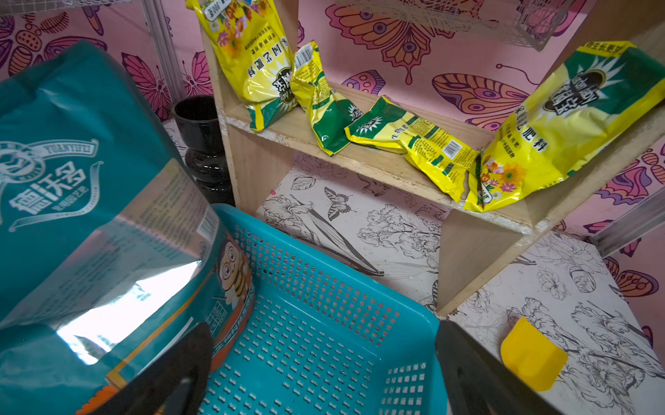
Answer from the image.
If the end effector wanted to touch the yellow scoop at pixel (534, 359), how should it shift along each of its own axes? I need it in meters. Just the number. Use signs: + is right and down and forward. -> [0.309, 0.263, 0.155]
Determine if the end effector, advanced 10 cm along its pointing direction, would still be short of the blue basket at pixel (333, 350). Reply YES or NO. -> YES.
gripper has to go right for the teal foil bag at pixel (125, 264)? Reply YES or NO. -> NO.
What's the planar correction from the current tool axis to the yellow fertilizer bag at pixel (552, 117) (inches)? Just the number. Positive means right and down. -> [7.7, -2.4]
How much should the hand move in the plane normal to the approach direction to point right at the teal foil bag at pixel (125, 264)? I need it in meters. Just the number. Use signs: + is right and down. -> [-0.162, 0.036]
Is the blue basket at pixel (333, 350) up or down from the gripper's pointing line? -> down
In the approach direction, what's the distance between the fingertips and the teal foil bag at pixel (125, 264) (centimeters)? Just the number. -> 8.3
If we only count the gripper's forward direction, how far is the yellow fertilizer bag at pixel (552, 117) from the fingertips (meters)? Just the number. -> 0.152
